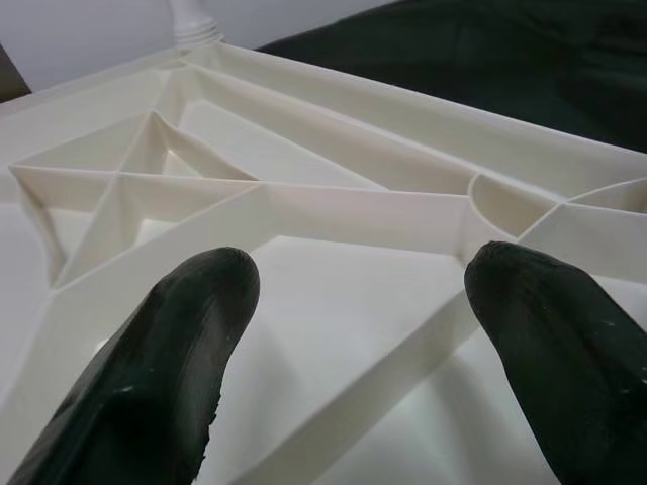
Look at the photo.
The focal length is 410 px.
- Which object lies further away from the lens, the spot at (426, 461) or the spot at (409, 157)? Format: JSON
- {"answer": "spot at (409, 157)"}
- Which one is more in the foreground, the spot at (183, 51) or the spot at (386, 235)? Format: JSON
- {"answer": "spot at (386, 235)"}
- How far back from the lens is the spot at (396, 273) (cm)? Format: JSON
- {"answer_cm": 16.8}
